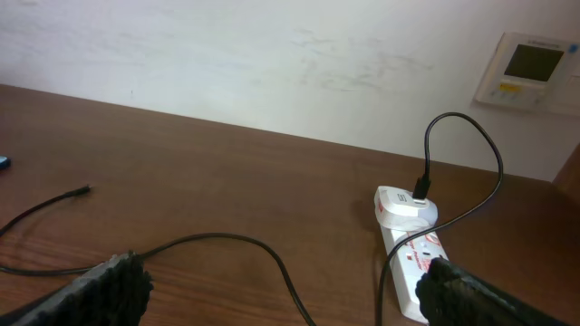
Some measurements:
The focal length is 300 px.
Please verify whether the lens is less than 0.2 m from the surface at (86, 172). No.
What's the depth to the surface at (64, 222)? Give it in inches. 12.7 in.
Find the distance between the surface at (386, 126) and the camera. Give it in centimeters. 61.2 cm.
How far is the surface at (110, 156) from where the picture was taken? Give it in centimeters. 45.5 cm.
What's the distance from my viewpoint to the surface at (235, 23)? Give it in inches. 21.5 in.
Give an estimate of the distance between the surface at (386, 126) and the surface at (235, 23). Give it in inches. 14.2 in.
